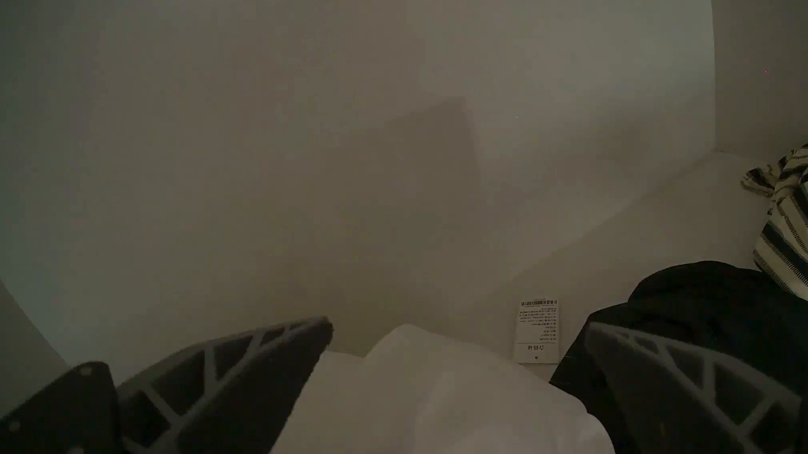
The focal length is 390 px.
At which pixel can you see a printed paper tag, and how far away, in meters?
(540, 330), 0.45m
